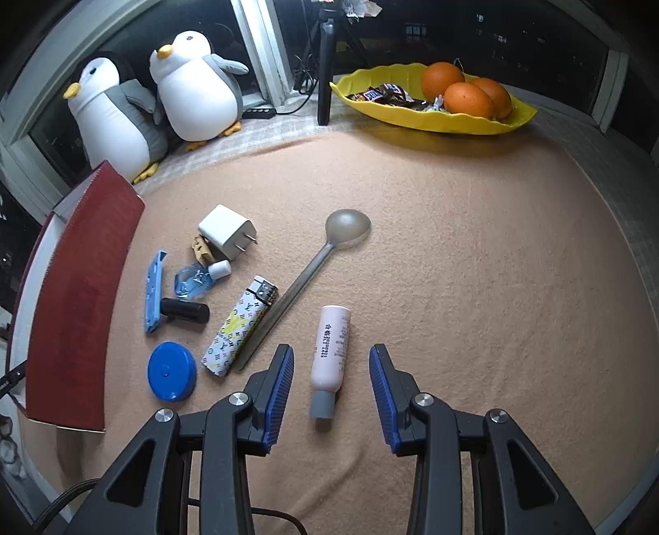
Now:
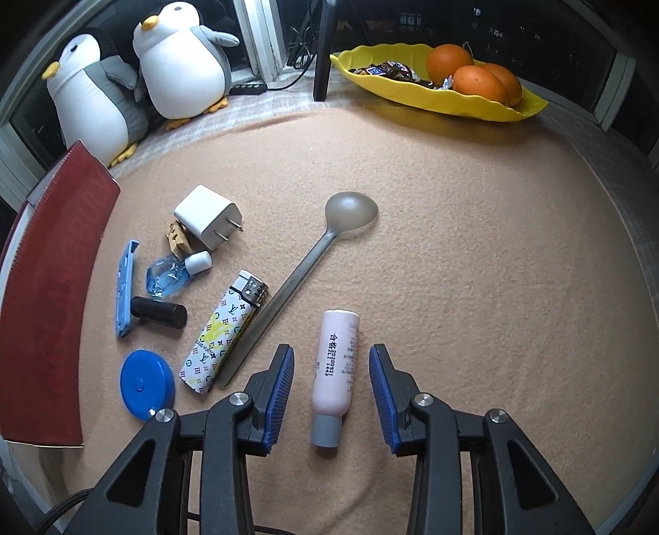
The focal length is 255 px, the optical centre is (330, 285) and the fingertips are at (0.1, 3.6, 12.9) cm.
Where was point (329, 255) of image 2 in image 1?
[328, 263]
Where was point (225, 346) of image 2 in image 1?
[241, 336]
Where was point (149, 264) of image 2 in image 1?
[176, 271]
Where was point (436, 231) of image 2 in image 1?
[421, 239]
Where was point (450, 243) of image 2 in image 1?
[433, 250]
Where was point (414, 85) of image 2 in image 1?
[404, 109]
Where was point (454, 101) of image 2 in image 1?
[443, 120]
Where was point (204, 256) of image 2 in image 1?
[224, 264]
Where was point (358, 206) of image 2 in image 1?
[354, 221]
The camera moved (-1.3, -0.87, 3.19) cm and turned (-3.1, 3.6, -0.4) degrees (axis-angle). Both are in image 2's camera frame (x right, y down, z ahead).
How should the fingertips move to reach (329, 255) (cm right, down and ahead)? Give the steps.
Same point in image 1: (328, 263)
Lens distortion: small
Without the rotation = (328, 263) rotated by (3.1, -3.6, 0.4) degrees = (312, 249)
Shift in x = 312 - 329 = -17 px
Pixels from centre = 312 - 330 = -18 px
Depth = (focal length * move right - pixels from centre * move ahead) / shift = (255 * (-1.3) - (-18) * 3.19) / (-17) = (-331.5 - (-57.42)) / (-17) = -274.08 / (-17) = 16.1 cm
Right of the camera = (x - centre x) * depth / focal length = (329 - 330) * 16.1 / 255 = -0.1 cm
Down from the camera = (y - centre y) * depth / focal length = (255 - 285) * 16.1 / 255 = -1.9 cm
From the fingertips = (right, down, depth) - fingertips = (-0.1, -1.9, 16.1) - (0.1, 3.6, 12.9) = (-0.2, -5.5, 3.2) cm
Between the fingers? no
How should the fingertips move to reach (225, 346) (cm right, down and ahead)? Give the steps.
Same point in image 1: (241, 336)
Lens distortion: small
Without the rotation = (241, 336) rotated by (3.1, -3.6, 0.4) degrees = (223, 322)
Shift in y = 322 - 346 = -24 px
Pixels from centre = 322 - 285 = 37 px
Depth = (focal length * move down - pixels from centre * move ahead) / shift = (255 * (-0.87) - 37 * 3.19) / (-24) = (-221.85 - 118.03) / (-24) = -339.88 / (-24) = 14.2 cm
Right of the camera: about -6.4 cm
Down from the camera: about 3.7 cm
From the fingertips = (right, down, depth) - fingertips = (-6.4, 3.7, 14.2) - (0.1, 3.6, 12.9) = (-6.5, 0.1, 1.3) cm
Between the fingers? no
